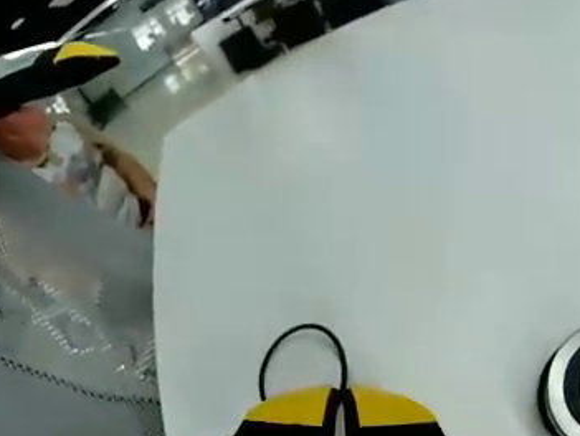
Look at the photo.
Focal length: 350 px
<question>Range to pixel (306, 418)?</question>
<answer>approximately 79 mm</answer>
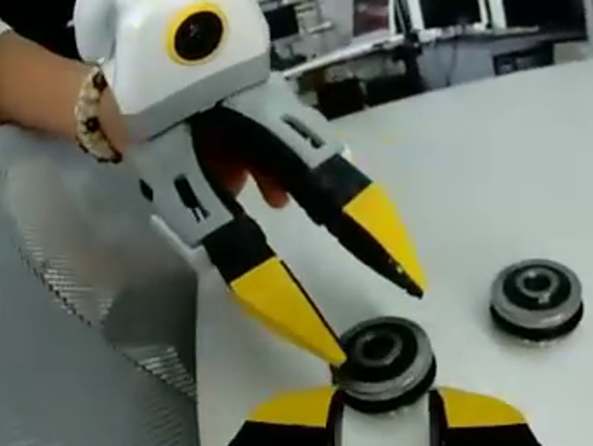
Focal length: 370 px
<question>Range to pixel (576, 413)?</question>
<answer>approximately 91 mm</answer>
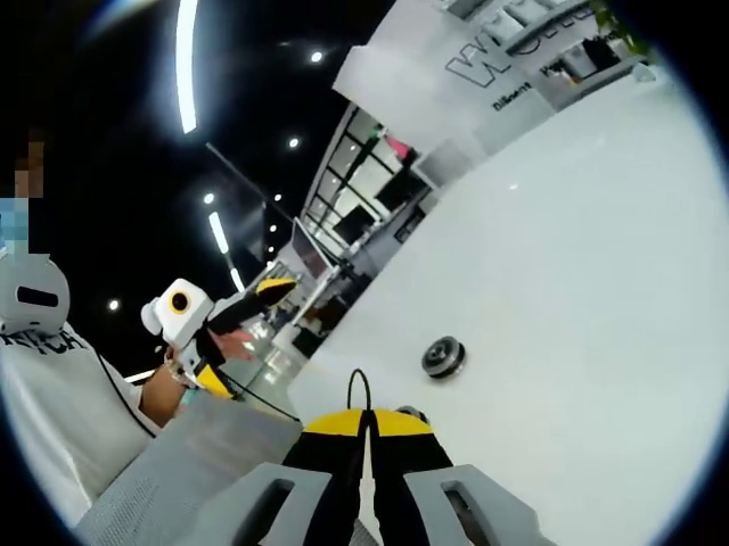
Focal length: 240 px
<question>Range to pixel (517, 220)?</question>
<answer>approximately 305 mm</answer>
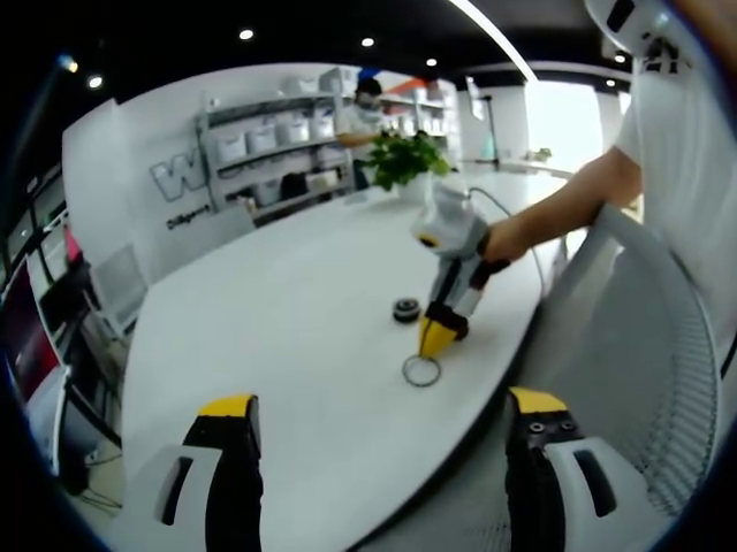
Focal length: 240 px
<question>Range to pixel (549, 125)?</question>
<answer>approximately 3147 mm</answer>
